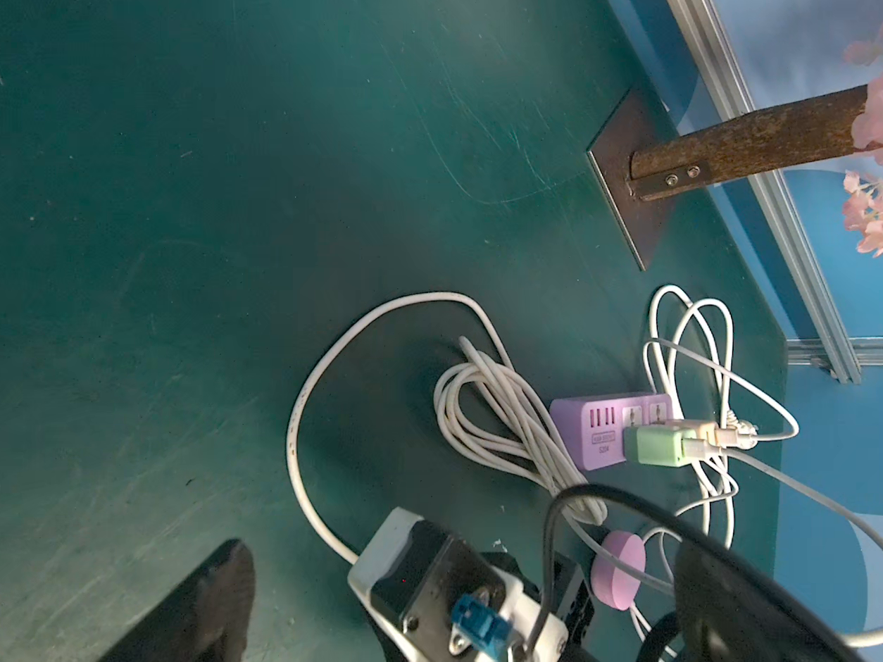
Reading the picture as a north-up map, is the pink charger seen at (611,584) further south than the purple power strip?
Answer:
yes
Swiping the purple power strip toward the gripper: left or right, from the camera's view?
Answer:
left
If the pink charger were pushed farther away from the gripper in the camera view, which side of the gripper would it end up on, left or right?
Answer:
right
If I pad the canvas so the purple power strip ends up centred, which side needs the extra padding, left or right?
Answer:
right
